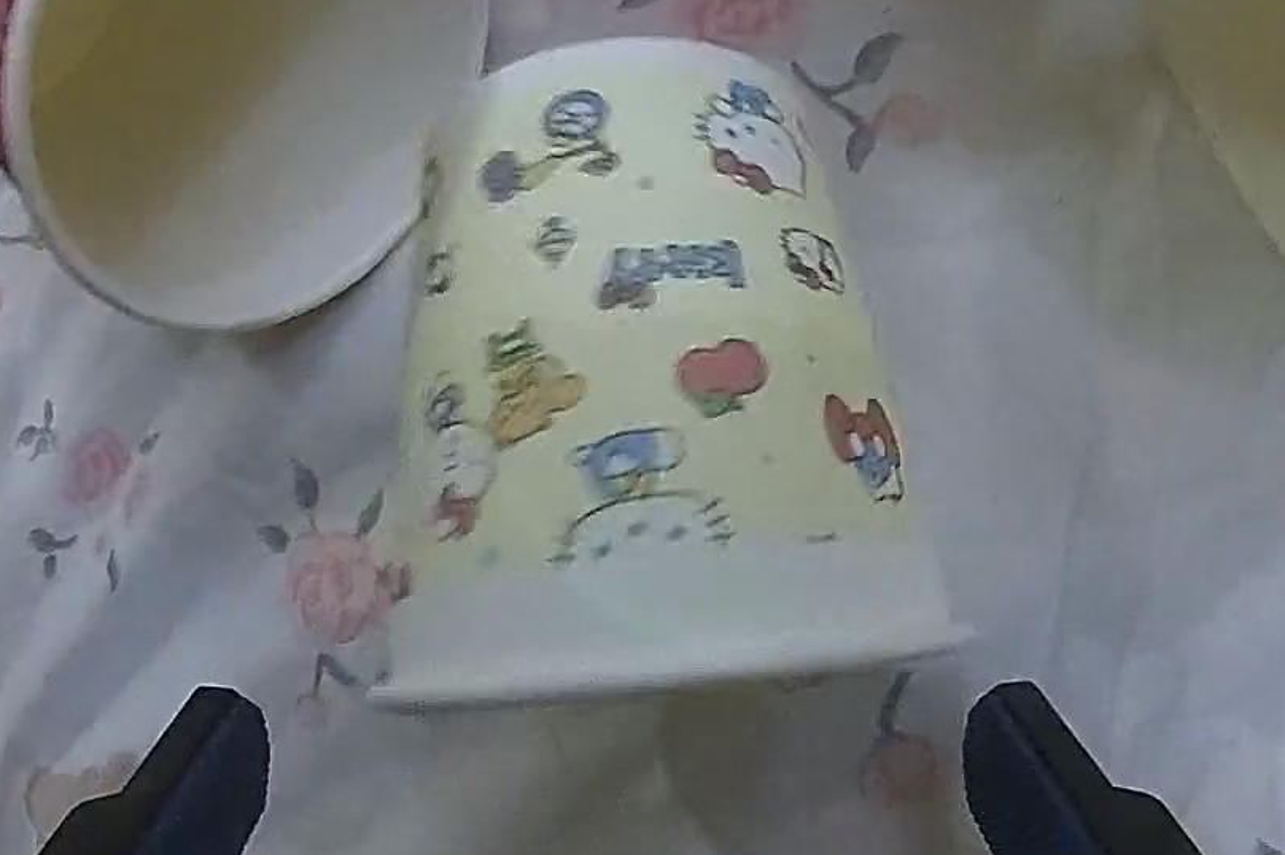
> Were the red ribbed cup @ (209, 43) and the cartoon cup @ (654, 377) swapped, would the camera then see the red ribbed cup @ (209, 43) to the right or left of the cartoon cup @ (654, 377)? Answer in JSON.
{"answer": "right"}
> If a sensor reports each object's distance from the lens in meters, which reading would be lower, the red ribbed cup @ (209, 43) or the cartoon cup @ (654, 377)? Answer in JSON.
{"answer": "the cartoon cup"}
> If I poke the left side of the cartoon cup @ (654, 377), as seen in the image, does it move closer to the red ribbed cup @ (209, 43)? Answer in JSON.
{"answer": "no"}
